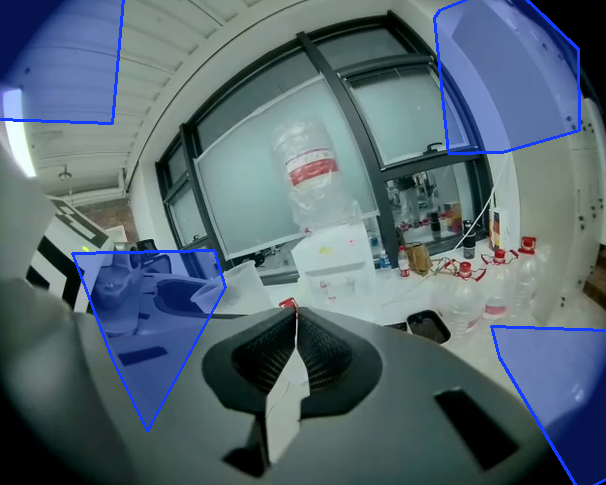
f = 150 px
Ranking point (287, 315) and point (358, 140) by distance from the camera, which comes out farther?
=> Point (358, 140).
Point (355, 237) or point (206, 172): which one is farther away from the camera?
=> Point (206, 172).
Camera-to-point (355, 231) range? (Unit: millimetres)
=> 511 millimeters.
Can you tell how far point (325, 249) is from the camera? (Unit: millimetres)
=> 528 millimeters.
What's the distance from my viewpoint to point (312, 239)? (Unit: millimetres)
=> 587 millimeters.
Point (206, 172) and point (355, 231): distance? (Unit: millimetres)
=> 1700 millimeters.
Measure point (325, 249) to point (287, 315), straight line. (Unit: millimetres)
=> 444 millimeters.
